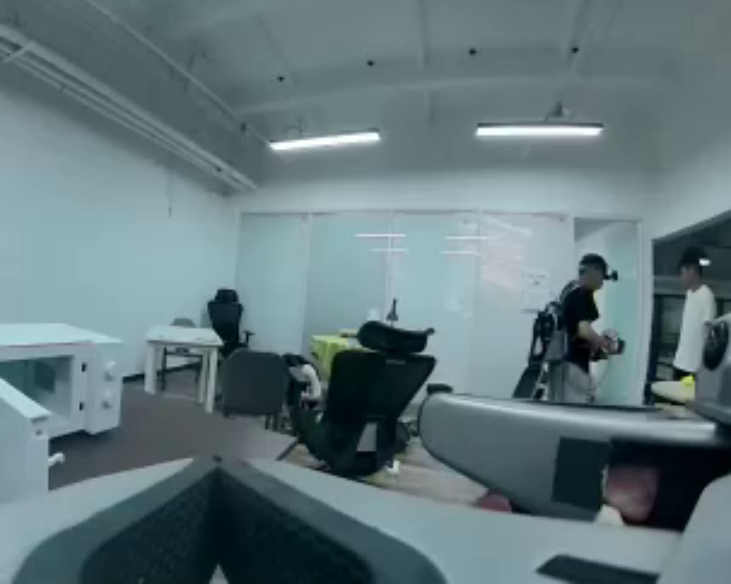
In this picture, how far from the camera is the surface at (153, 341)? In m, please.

Somewhere near 2.35 metres.

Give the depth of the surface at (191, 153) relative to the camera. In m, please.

Looks like 3.59 metres.

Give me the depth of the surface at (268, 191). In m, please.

5.16 metres or so.

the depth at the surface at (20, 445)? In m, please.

Close to 0.27 metres.

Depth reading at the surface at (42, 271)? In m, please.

It's about 2.16 metres away.

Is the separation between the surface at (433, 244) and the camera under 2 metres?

no

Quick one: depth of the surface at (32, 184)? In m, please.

Estimated at 2.00 metres.

